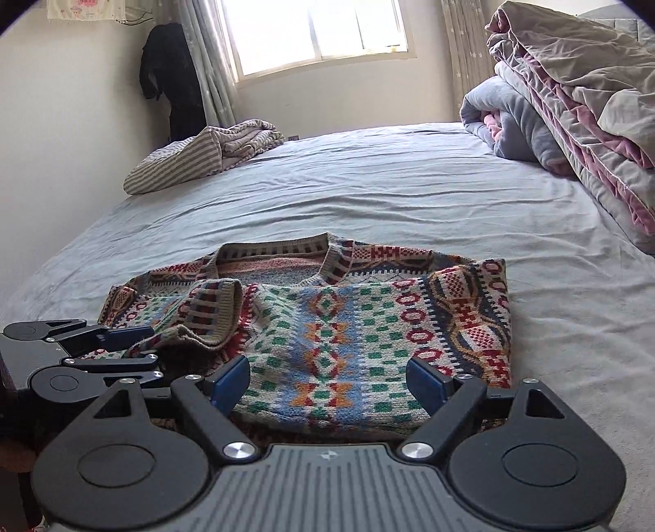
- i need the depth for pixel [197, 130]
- roughly 186 cm
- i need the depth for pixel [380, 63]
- roughly 174 cm
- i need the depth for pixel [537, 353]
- roughly 19 cm
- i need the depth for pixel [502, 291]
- roughly 22 cm
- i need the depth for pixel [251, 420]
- roughly 17 cm
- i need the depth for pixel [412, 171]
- roughly 60 cm
